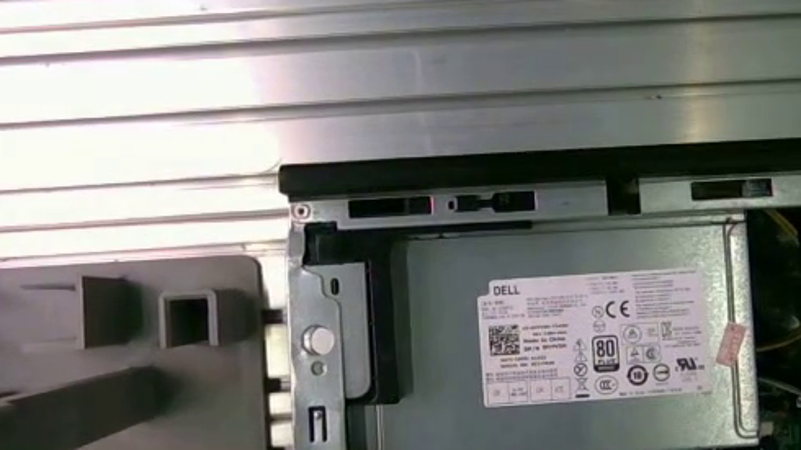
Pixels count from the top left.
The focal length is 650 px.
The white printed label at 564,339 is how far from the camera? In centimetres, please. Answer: Depth: 22.0 centimetres.
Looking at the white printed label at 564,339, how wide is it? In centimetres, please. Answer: Maybe 4.2 centimetres.
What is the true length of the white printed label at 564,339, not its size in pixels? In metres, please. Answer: Roughly 0.076 metres at its longest.
